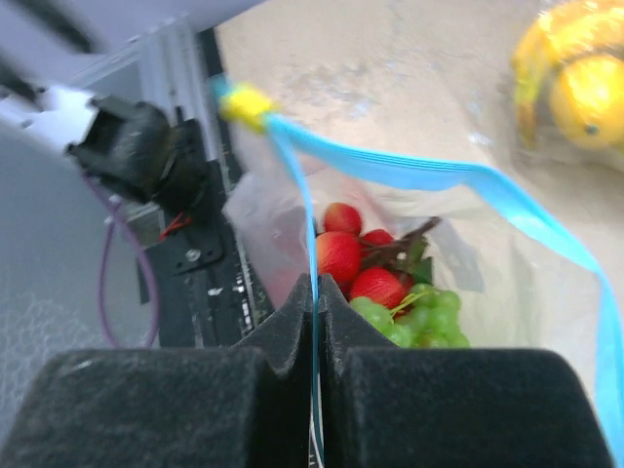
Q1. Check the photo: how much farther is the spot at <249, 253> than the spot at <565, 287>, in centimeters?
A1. It's 9.4 cm farther away.

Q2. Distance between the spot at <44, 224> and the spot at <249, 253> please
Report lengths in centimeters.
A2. 32.3 cm

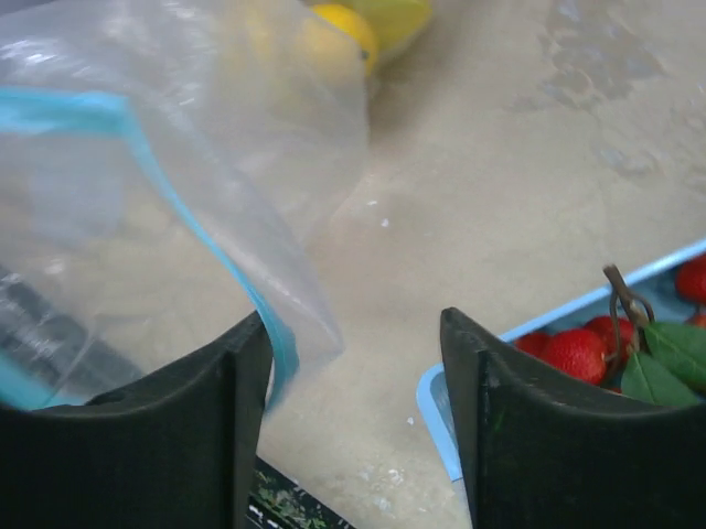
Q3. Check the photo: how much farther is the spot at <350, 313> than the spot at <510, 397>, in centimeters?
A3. It's 29.3 cm farther away.

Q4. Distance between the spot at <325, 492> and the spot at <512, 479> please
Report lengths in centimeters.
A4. 31.9 cm

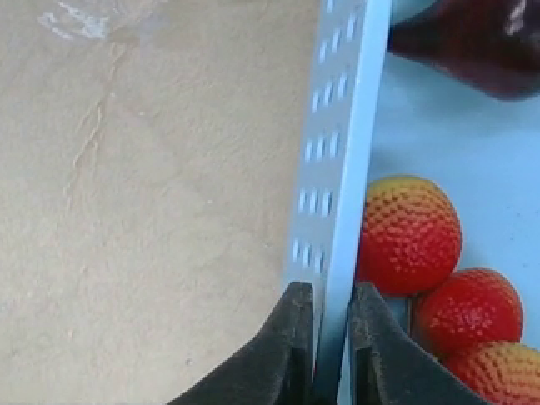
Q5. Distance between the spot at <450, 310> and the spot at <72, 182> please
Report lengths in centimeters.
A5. 14.3 cm

